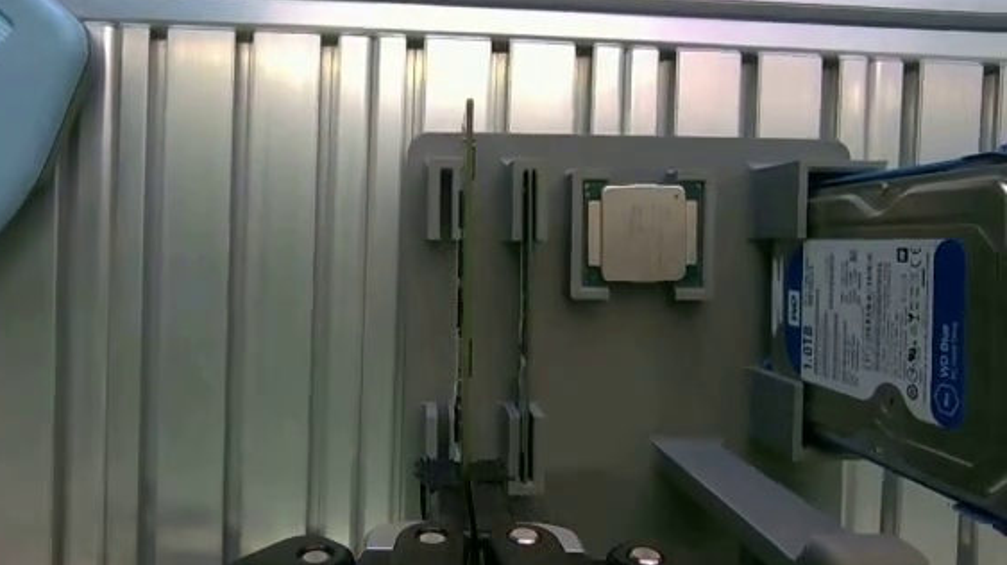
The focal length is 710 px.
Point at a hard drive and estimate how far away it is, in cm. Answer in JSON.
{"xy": [889, 315], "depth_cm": 24.3}
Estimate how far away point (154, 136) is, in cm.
32.9
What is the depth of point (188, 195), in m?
0.327
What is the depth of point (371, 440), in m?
0.332
